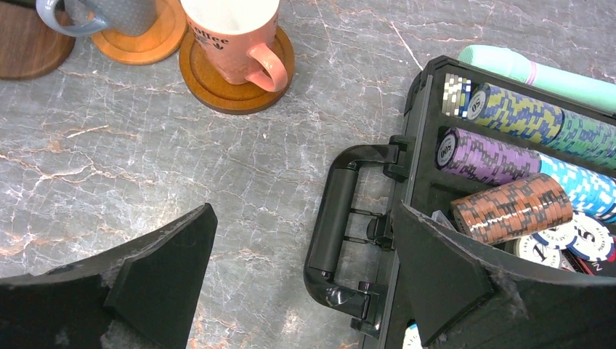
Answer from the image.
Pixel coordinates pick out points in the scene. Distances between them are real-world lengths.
[request] Quick check: how far is pixel (204, 308) from pixel (250, 233)? No need to be exact.
[reply] About 69 mm
[request] Which is closer: pixel (250, 233), pixel (577, 94)?
[reply] Pixel (250, 233)
[request] Which has the lower depth value, pixel (208, 158) or pixel (433, 299)?
[reply] Pixel (433, 299)
